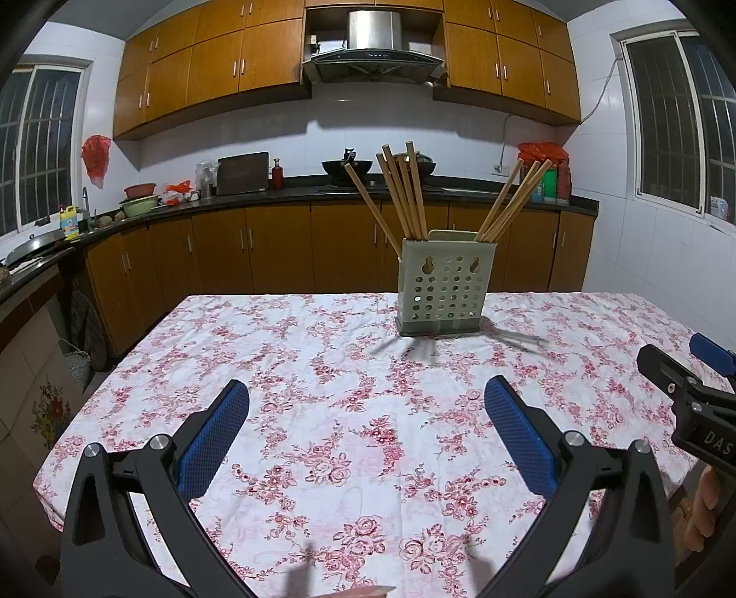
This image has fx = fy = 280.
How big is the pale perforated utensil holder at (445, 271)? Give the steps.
Physical size ≈ 15.3 cm
Edges: (444, 333), (448, 230)
Apparent size = √((448 - 444)² + (333 - 230)²) = 103 px
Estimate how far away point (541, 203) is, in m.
1.45
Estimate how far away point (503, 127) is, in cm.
173.1
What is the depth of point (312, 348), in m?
0.37
